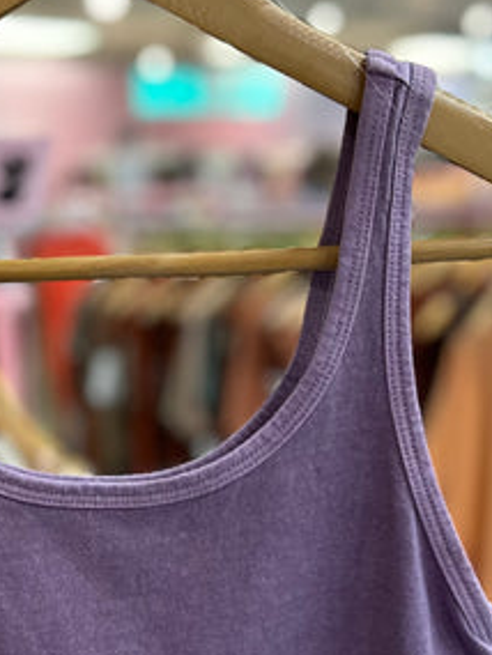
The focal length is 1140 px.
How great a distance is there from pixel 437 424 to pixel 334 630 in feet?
5.53

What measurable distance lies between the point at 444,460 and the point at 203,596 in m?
1.76

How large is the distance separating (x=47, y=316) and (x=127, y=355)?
1668mm

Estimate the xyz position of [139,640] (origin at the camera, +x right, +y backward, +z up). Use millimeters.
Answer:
(-74, -778, -219)

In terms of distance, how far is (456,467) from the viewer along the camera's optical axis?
97.2 inches

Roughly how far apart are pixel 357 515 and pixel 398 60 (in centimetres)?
30

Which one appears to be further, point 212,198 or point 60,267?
point 212,198

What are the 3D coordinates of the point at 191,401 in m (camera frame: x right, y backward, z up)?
(-0.15, -3.17, -0.21)

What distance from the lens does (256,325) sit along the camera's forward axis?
302cm

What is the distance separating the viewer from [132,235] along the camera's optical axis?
5833mm

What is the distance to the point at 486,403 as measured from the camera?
249 centimetres

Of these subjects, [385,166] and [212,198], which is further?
[212,198]

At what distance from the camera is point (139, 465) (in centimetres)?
337

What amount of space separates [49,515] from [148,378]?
103 inches

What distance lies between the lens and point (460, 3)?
12.5 meters

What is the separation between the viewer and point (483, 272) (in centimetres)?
292

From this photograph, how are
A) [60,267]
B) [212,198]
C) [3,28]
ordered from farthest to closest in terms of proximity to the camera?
[3,28]
[212,198]
[60,267]

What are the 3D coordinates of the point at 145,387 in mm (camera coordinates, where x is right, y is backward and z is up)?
(-298, -3368, -179)

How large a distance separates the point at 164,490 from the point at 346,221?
21cm

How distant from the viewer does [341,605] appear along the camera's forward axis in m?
0.81

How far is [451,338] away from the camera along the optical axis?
2.70 m

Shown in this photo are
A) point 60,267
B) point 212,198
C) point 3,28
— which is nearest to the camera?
point 60,267
